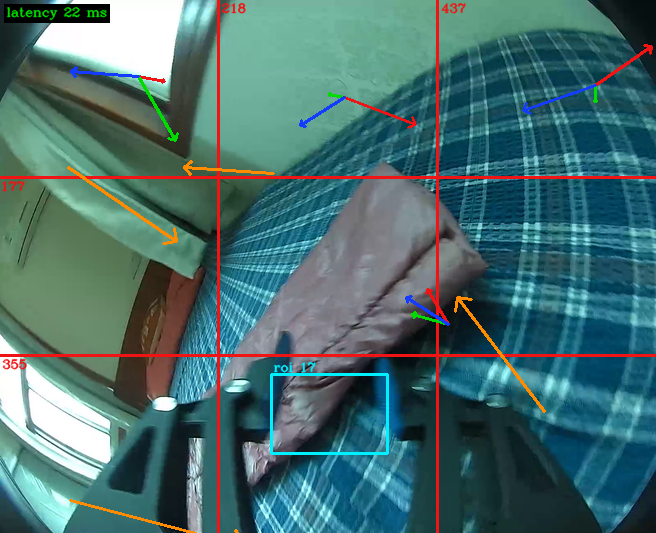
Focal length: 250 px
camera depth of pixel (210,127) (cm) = 50.9
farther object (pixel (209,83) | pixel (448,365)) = pixel (209,83)
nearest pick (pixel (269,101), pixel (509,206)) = pixel (509,206)
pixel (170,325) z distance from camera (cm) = 118.9
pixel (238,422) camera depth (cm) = 6.1
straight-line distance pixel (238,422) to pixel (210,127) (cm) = 66.7
